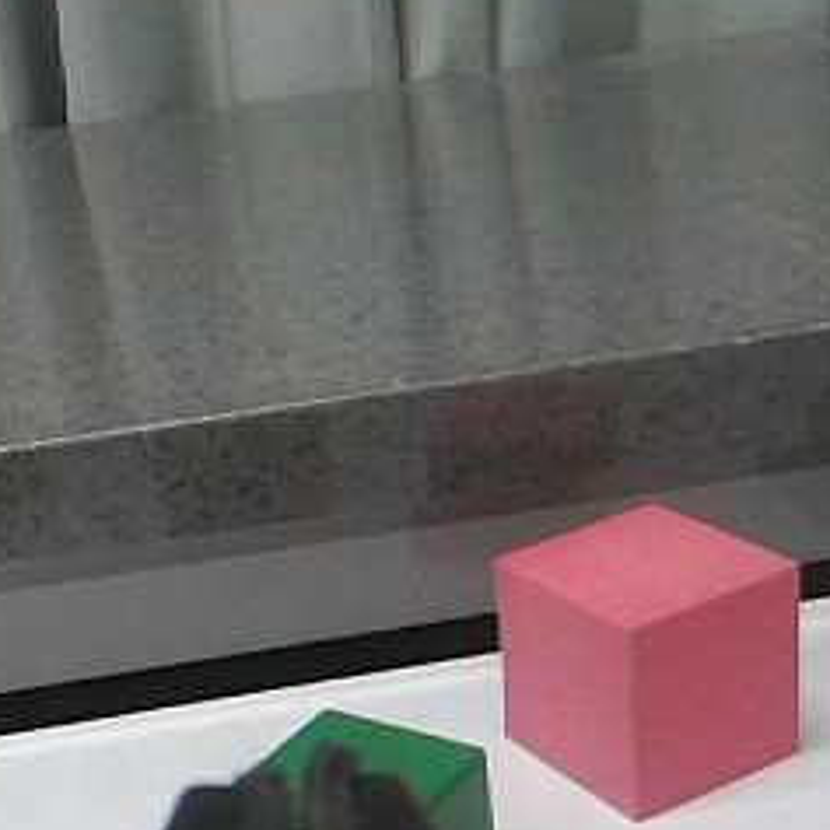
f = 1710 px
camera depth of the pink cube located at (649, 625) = 449 millimeters
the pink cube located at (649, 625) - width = 80 millimeters
